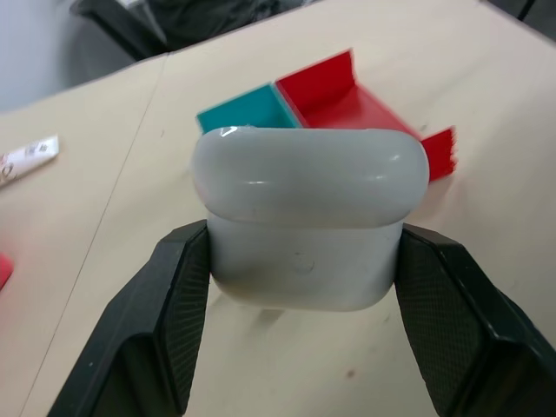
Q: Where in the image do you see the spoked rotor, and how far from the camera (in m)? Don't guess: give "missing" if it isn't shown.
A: missing
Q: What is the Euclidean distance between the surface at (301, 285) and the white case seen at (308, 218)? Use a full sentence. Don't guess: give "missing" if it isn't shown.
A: A straight line from the surface at (301, 285) to the white case seen at (308, 218) would be 0.020 m long.
